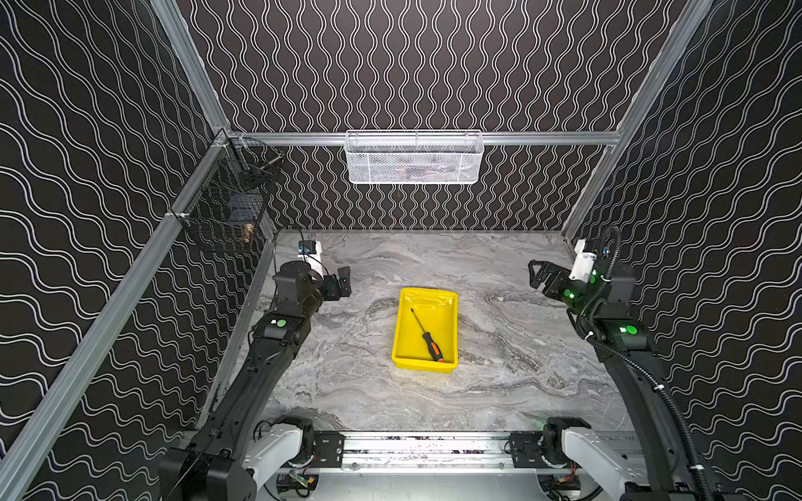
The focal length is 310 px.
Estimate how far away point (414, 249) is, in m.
1.178
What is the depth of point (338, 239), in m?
1.204
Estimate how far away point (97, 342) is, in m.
0.520
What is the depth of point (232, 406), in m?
0.442
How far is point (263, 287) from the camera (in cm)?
106.9
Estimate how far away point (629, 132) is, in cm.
91.8
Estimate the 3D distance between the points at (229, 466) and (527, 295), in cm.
92.8
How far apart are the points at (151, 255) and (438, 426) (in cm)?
76.3
